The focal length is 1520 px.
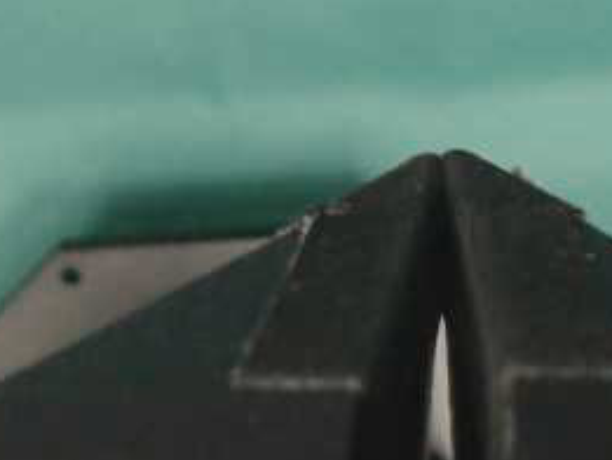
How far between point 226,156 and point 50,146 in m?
0.041

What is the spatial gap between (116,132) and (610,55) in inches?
4.57

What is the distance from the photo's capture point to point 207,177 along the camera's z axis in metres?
0.362

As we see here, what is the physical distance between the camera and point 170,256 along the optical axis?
35.8cm

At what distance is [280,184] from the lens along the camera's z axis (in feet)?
1.188

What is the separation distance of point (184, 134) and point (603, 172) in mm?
99

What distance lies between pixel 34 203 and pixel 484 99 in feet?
0.356

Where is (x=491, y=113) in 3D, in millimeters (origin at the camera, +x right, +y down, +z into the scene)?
(43, -27, 353)

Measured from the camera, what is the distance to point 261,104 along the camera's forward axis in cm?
35.4

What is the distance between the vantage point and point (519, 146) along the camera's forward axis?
14.01 inches

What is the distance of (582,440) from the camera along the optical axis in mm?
79

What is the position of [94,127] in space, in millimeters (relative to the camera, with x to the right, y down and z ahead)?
(-49, -24, 358)

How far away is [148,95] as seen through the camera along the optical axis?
35.4 centimetres

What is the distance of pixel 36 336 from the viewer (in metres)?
0.369

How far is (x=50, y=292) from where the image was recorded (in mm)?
364

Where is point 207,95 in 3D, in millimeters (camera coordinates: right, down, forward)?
(-23, -31, 354)
